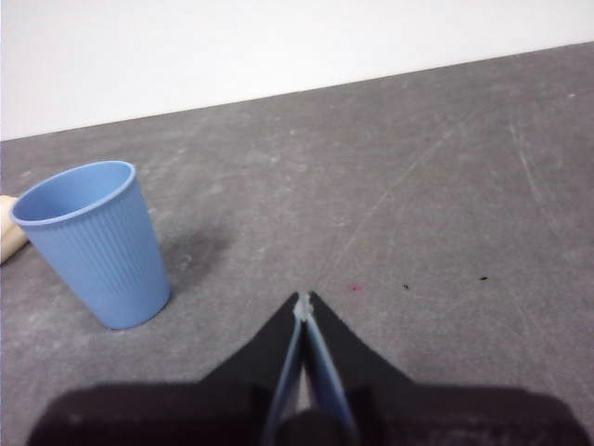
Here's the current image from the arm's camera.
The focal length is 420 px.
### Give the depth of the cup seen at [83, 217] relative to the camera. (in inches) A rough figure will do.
10

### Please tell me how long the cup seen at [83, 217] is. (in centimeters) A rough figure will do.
12

